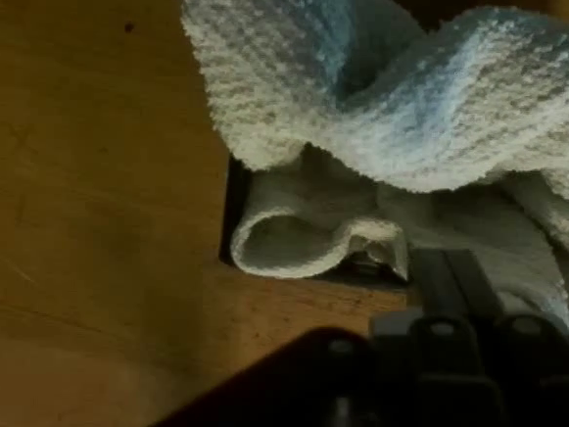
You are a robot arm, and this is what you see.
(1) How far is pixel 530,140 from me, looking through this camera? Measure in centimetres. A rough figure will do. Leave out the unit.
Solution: 20
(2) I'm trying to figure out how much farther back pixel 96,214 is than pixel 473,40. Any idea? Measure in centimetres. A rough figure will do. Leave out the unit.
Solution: 21
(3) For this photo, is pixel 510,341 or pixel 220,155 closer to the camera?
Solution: pixel 510,341
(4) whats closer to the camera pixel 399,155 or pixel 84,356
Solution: pixel 399,155
